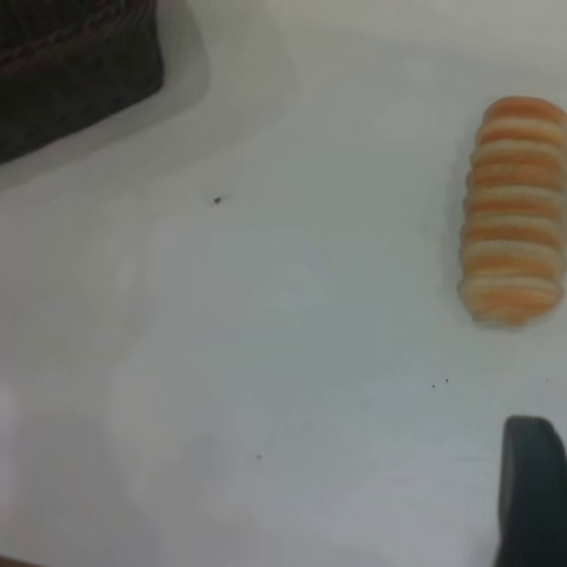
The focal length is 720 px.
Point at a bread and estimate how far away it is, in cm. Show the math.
Location: (515, 235)
Edges: (507, 322), (527, 97)
Apparent span = √((527 − 507)² + (322 − 97)²) = 226 px
Physical span ≈ 14.2 cm
Depth = focal length × physical span ÷ apparent span = 720 × 14.2 ÷ 226 = 45.2 cm
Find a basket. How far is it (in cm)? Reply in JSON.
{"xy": [79, 59], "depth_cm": 46.1}
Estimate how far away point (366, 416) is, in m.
0.430
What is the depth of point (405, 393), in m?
0.433
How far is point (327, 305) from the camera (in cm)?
45.7
